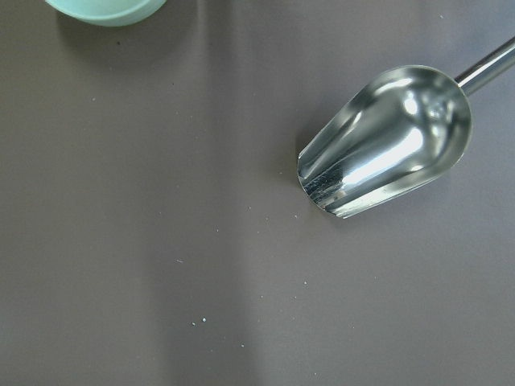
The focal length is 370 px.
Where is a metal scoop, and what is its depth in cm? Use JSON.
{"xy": [387, 141], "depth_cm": 31.8}
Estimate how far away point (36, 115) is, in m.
0.358
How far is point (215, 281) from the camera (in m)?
0.353
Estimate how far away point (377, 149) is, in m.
0.320
